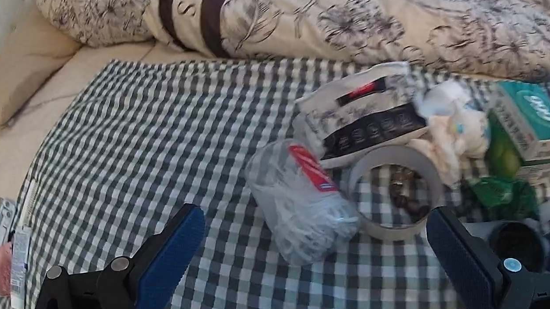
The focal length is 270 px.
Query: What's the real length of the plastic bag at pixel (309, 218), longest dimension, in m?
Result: 0.098 metres
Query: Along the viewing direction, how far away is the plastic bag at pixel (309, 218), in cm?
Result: 18.3 centimetres
